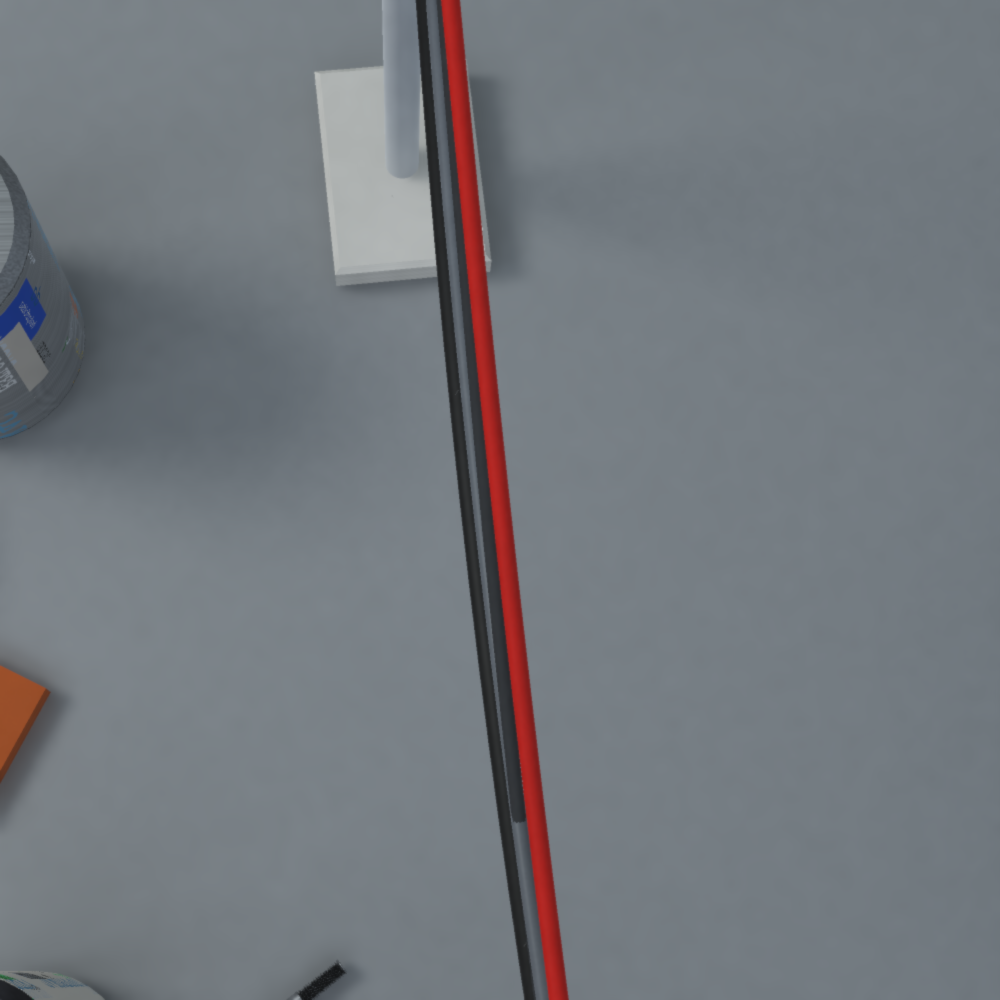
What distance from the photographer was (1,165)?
0.57 m

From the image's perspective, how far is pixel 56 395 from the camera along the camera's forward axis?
0.65 metres

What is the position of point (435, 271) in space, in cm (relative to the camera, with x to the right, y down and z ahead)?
(-2.3, -8.2, 67.8)

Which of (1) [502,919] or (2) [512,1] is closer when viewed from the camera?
(1) [502,919]

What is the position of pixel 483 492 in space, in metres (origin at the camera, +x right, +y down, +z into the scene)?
(-0.004, -0.002, 0.420)

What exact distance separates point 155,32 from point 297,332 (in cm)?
13.0

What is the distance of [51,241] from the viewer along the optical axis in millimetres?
681

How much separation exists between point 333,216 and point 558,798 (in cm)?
22.0

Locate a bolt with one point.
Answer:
[320, 983]

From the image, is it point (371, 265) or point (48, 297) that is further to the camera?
point (371, 265)

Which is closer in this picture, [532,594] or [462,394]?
[462,394]

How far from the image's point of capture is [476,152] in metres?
0.68

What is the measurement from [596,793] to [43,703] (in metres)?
0.19

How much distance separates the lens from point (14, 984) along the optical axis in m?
0.51

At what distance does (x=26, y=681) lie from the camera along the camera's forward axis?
63.3 centimetres

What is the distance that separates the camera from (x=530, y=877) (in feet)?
1.35

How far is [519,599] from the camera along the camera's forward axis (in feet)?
1.24

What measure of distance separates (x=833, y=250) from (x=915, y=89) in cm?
7.4
